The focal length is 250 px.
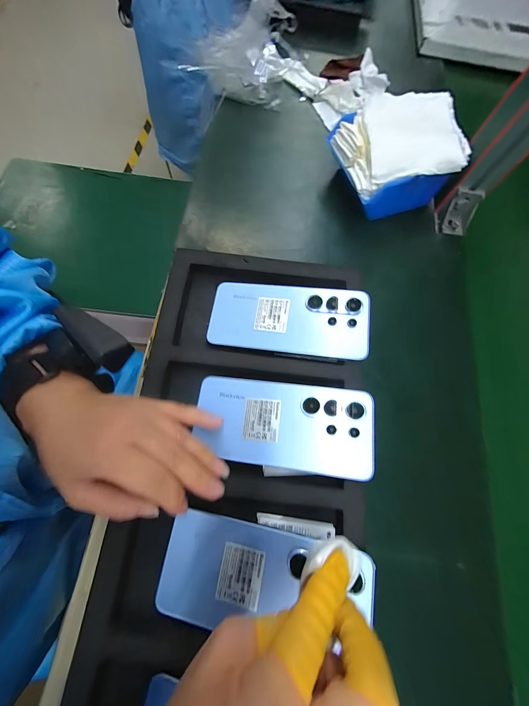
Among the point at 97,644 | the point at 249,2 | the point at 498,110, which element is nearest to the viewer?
the point at 97,644

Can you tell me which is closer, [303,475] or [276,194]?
[303,475]

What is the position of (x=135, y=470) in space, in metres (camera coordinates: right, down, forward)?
(-0.084, 0.077, 0.164)

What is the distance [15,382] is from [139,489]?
0.132 m

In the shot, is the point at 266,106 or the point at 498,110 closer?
the point at 498,110

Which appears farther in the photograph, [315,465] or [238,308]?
[238,308]

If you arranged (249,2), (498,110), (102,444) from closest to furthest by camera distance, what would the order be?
(102,444) → (498,110) → (249,2)

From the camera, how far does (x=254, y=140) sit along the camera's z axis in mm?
387

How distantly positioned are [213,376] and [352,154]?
0.321 m

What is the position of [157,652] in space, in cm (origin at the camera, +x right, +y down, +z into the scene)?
(-8.2, 22.8, 19.0)

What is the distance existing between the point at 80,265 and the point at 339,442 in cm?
64.9

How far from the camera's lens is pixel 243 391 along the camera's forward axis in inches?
9.92

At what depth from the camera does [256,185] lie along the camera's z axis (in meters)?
0.367

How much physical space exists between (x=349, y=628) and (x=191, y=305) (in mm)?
282

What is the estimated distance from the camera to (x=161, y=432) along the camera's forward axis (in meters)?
0.185

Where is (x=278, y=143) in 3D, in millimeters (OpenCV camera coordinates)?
(22, -325, 387)

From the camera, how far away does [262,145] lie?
0.385 m

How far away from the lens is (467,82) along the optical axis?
1.596ft

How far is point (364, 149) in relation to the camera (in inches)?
12.01

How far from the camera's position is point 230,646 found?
0.387ft

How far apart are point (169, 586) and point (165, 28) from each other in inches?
37.63

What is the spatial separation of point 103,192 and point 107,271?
232 mm

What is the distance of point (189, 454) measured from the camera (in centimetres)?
19.1
